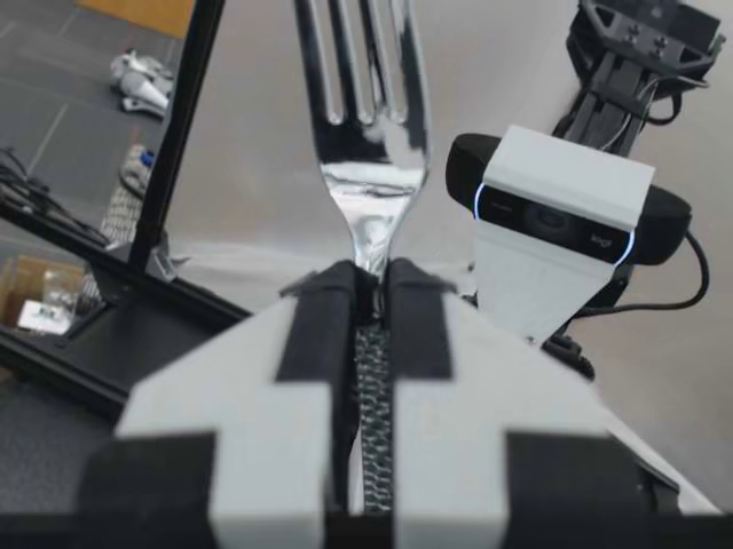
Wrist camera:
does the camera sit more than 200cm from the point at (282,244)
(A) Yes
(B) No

B

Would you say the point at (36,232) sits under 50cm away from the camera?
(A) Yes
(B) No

B

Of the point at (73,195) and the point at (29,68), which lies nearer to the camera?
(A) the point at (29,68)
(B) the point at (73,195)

B

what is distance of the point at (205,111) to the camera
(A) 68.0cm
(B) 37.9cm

A

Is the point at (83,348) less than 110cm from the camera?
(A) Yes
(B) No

A

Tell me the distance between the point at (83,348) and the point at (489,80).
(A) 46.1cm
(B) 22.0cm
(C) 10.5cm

A

